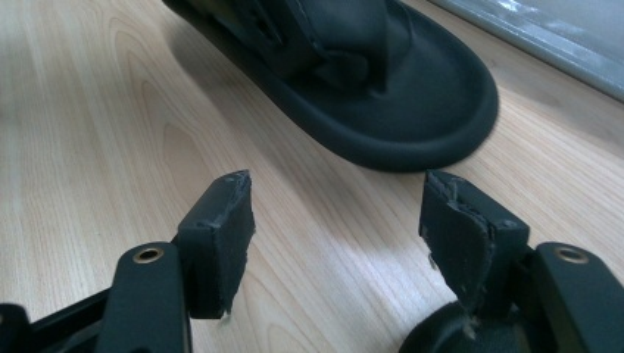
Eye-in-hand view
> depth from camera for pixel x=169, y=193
200 millimeters
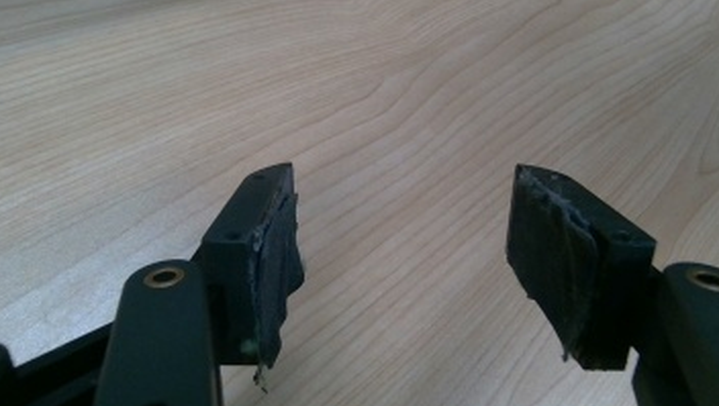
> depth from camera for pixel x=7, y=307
121 millimeters
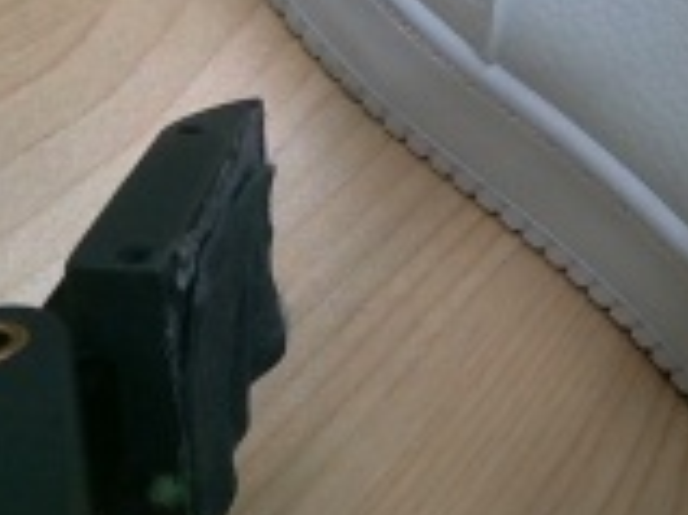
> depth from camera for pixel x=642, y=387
162 millimeters
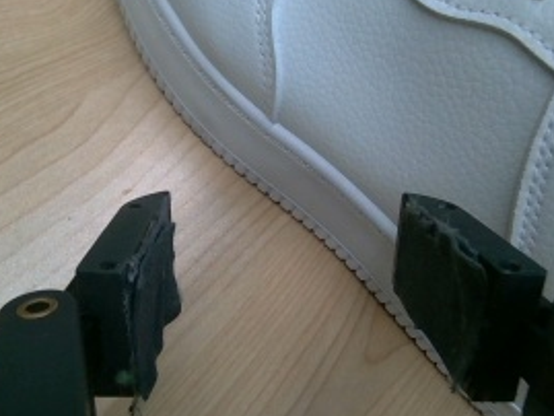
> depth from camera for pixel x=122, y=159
147 millimeters
